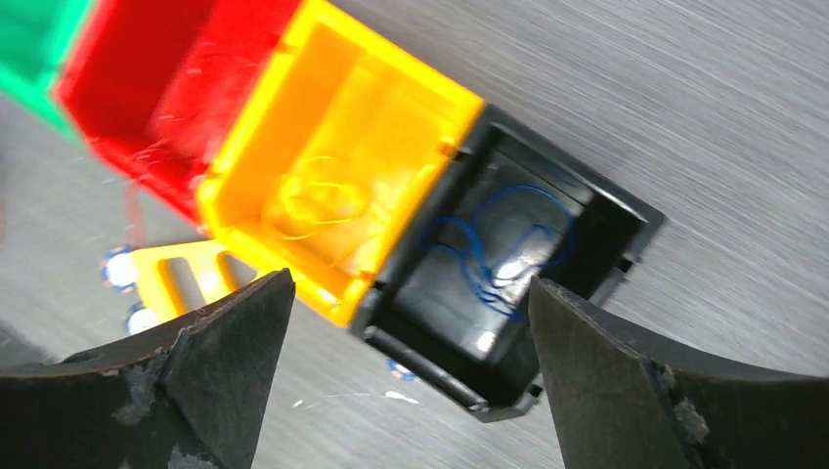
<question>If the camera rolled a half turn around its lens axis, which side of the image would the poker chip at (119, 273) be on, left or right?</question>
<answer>Right.</answer>
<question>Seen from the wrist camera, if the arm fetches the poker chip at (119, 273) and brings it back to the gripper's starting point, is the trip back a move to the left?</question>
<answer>No.</answer>
